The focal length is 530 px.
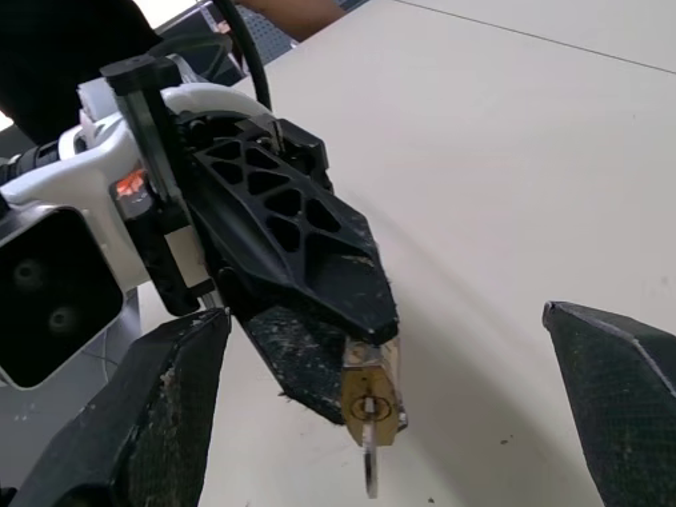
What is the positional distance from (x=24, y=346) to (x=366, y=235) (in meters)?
0.09

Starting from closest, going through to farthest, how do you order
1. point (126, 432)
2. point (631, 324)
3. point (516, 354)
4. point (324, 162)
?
point (126, 432), point (631, 324), point (324, 162), point (516, 354)

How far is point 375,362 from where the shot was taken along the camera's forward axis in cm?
9.5

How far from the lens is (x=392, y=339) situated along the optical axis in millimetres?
101

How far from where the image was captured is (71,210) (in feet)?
0.43

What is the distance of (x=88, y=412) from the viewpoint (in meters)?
0.07

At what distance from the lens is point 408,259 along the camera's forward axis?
29.9 centimetres

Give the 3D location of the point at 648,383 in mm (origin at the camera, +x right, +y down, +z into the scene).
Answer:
(41, 17, 69)

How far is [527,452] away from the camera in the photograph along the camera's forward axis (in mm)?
188

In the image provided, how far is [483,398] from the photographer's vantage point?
213 millimetres

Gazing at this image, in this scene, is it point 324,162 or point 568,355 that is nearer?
point 568,355

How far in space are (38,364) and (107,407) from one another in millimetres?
80

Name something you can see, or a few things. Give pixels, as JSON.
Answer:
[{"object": "key", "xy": [371, 458]}]

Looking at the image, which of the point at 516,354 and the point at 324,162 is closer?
the point at 324,162

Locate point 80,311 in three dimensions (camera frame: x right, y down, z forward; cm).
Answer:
(-6.7, 1.5, 13.5)

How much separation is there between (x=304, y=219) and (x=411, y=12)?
53.9 cm

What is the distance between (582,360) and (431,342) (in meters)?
0.16

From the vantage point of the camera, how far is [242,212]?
0.12 metres
